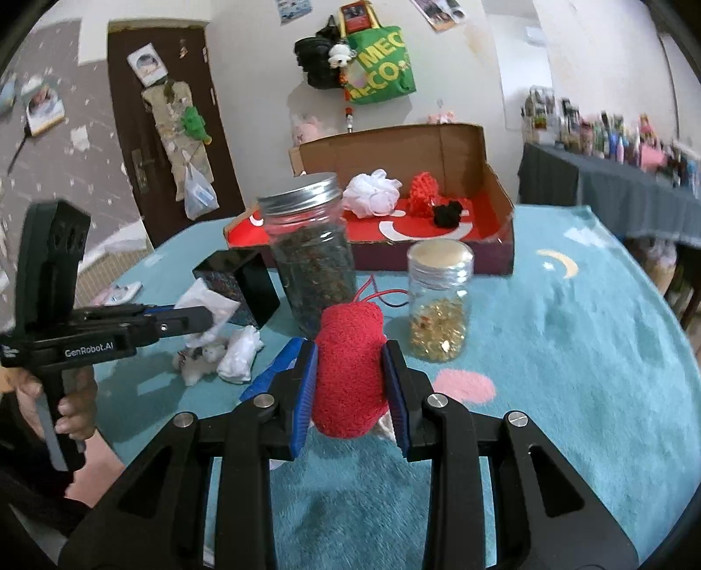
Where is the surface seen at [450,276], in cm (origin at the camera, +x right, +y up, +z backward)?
(5.8, 0.2, -14.6)

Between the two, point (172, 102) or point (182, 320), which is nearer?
point (182, 320)

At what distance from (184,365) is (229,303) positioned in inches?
3.23

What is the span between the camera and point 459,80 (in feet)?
3.196

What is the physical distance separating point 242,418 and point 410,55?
4.957 ft

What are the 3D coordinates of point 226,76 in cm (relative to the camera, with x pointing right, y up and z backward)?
(-82.6, 137.9, -131.3)

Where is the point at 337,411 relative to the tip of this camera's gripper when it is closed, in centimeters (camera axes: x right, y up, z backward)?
(-0.6, -1.7, 2.8)

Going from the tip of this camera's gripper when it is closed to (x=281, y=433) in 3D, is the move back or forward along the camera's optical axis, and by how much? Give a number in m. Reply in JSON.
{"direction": "back", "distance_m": 0.062}

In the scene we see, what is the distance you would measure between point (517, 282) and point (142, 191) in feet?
5.223

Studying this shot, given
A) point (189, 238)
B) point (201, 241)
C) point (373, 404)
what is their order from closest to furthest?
point (373, 404), point (201, 241), point (189, 238)

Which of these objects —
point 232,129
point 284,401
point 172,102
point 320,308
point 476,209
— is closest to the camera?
point 284,401

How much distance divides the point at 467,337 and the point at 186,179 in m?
1.609

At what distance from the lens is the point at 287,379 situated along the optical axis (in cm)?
8.9

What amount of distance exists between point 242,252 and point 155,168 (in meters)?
1.440

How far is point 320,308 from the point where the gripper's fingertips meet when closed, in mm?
71

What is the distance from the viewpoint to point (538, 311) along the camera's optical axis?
193mm

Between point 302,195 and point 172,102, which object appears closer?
point 302,195

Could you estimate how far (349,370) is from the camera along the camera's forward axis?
0.108 m

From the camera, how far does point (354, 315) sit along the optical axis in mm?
131

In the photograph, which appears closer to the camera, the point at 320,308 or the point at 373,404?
the point at 373,404

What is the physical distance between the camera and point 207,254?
465 mm

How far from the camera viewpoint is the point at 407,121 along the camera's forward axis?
120.0cm

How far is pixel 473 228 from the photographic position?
0.340 metres

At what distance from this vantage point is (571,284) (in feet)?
0.682

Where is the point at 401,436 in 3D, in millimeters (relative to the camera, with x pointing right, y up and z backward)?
(16, -47, -70)

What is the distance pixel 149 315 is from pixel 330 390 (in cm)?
13.0

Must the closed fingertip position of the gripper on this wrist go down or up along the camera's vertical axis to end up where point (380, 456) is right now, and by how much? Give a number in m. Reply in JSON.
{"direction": "down", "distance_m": 0.064}
